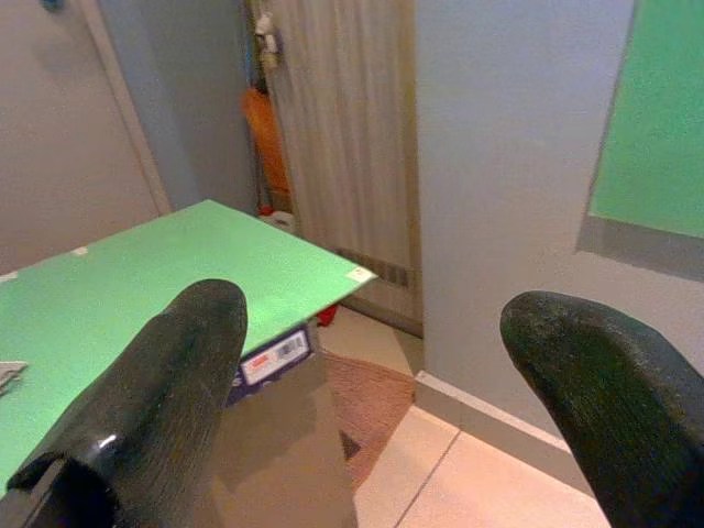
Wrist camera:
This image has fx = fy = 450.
The image puts the surface at (554, 200) at a depth of 66 cm.
The distance between the lens and the surface at (273, 374) is 51 cm.
The distance from the camera to the surface at (160, 428) is 6 cm.
The segment joining the surface at (429, 377) and the surface at (101, 37) has a length of 109 cm.
